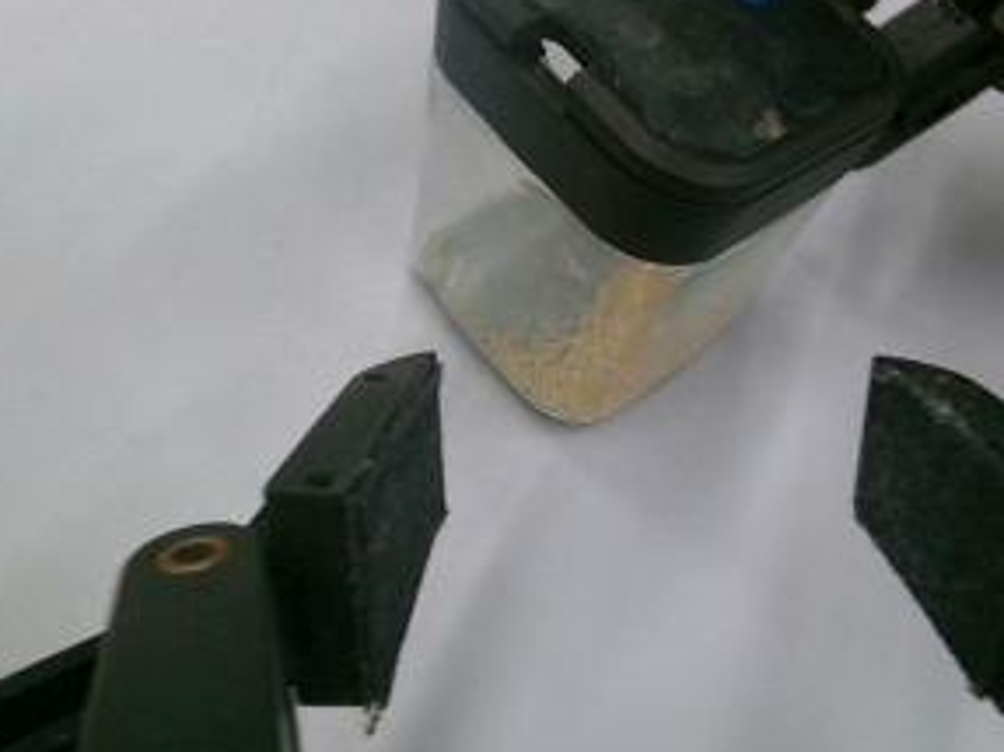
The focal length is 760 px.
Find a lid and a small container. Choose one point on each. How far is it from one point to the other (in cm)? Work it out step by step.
Lid: pixel (722, 106), depth ≈ 12.8 cm
Small container: pixel (655, 110), depth ≈ 12.4 cm
Difference in the image plane ≈ 1.2 cm
Depth difference = 12.8 - 12.4 = 0.4 cm
Total distance = √(difference in the image plane² + depth difference²) = √(1.2² + 0.4²) = 1.3 cm
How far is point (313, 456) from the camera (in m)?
0.078
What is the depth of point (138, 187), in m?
0.191
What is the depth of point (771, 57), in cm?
13.7
